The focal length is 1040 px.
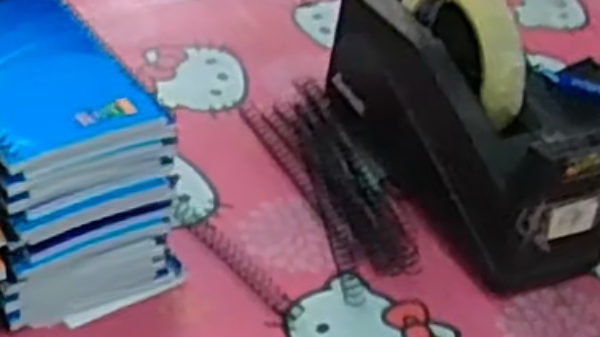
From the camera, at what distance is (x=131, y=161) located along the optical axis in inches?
19.78

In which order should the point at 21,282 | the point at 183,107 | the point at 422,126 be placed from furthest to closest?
the point at 183,107 → the point at 422,126 → the point at 21,282

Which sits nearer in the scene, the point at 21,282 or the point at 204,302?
the point at 21,282

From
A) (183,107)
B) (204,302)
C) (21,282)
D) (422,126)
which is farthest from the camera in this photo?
(183,107)

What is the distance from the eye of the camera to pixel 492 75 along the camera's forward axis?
58.8 cm

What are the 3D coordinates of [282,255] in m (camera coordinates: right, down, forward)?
(-0.010, 0.049, 0.587)

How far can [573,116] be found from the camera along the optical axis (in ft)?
2.344

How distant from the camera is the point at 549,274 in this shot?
22.91 inches

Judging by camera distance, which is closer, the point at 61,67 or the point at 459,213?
the point at 61,67

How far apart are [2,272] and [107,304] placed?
0.069m

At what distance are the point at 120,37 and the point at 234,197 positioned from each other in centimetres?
19.0

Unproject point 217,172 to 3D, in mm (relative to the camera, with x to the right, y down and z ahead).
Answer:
(-51, 2, 640)

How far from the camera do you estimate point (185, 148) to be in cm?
64.9

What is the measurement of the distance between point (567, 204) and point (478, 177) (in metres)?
0.050

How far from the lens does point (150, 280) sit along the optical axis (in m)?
0.545

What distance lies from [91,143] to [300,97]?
238 millimetres

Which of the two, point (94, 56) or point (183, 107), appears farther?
point (183, 107)

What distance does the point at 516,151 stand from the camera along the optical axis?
55.7 centimetres

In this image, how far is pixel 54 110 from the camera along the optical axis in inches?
19.22

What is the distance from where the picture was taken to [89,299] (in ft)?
1.726

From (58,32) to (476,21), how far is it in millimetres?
234

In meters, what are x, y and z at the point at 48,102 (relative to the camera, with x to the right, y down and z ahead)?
(-0.121, -0.032, 0.494)

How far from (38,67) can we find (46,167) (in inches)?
2.76
